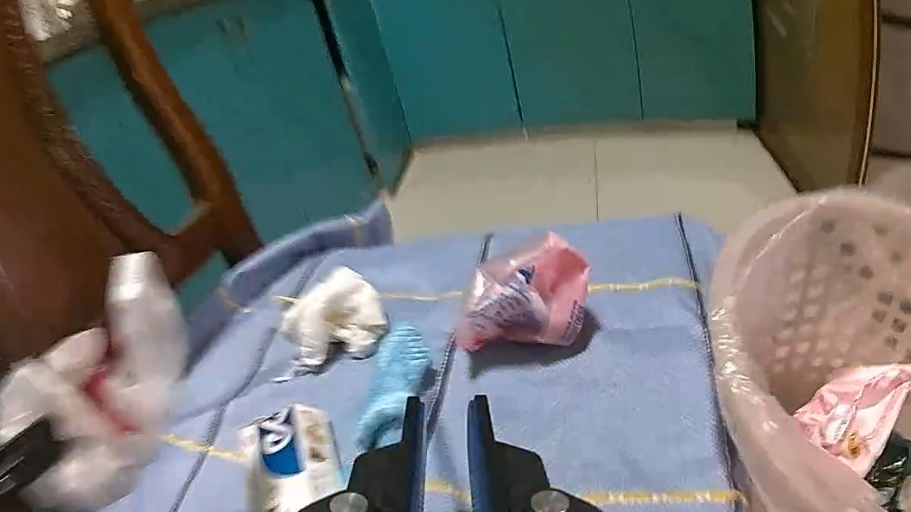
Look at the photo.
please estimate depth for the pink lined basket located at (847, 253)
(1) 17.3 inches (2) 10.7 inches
(2) 10.7 inches
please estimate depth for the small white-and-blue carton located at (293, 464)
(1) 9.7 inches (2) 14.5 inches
(1) 9.7 inches
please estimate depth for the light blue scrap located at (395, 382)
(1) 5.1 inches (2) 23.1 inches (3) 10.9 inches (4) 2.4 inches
(3) 10.9 inches
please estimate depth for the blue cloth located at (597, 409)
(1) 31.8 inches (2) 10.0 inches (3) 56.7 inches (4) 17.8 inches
(2) 10.0 inches
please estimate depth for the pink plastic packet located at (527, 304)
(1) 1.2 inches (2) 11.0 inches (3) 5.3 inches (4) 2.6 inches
(2) 11.0 inches
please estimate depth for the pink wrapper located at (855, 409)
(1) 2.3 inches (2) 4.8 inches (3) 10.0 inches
(3) 10.0 inches
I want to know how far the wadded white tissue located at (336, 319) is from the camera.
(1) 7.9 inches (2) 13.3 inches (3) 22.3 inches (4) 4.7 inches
(2) 13.3 inches
